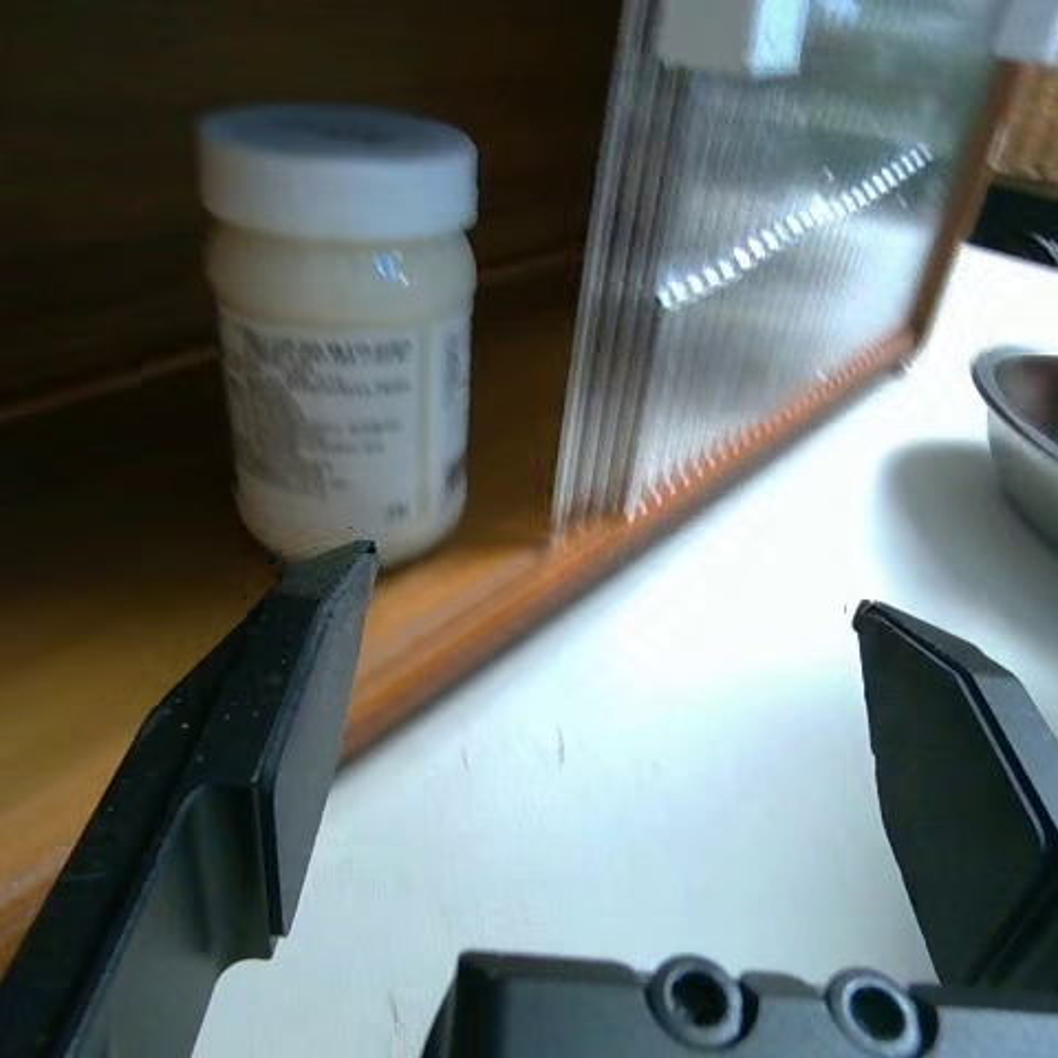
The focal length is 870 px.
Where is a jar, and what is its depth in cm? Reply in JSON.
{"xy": [340, 265], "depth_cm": 17.9}
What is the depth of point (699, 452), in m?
0.287
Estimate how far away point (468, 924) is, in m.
0.177
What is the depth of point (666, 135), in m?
0.182
